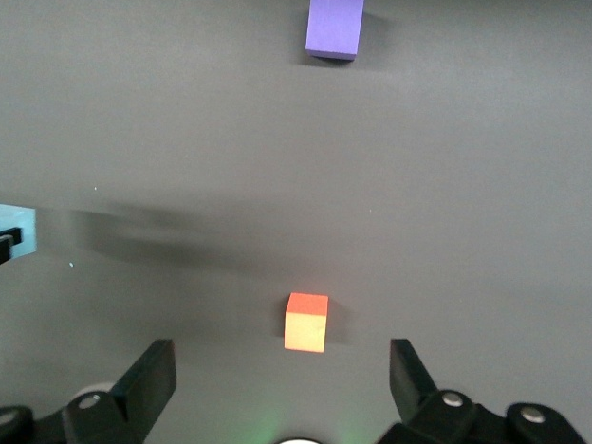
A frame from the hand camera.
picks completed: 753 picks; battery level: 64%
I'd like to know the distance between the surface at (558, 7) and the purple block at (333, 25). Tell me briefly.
Best guess: 278 mm.
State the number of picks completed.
753 picks
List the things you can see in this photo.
There is an orange block, a purple block, part of a light blue object with a black piece against it, dark gripper fingers and a partly visible white rounded object at the bottom edge, all on or above a grey surface.
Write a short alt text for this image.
A wrist-camera view of colourful blocks on a plain grey surface, with black gripper fingers at the lower corners.
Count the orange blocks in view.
There is one orange block.
